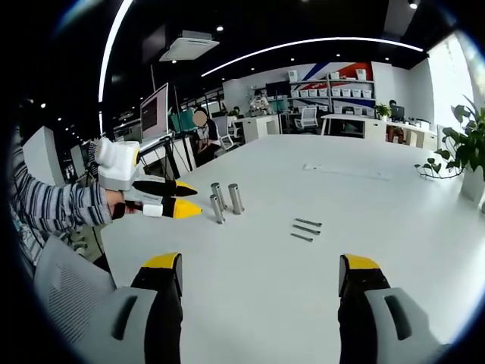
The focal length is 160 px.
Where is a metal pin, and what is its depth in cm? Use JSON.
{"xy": [235, 195], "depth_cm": 32.1}
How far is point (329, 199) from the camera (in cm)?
33.2
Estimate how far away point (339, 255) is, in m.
0.20
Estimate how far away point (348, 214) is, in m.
0.28
